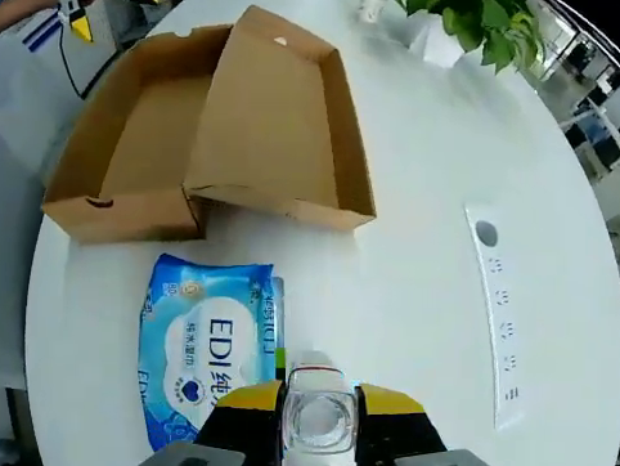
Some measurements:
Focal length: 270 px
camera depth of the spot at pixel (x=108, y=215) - 18.5 centimeters
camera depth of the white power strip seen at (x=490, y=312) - 26.2 centimeters
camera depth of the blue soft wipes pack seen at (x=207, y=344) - 18.2 centimeters
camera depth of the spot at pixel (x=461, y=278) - 27.4 centimeters
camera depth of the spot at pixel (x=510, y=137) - 42.6 centimeters
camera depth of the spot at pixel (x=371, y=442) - 5.8 centimeters
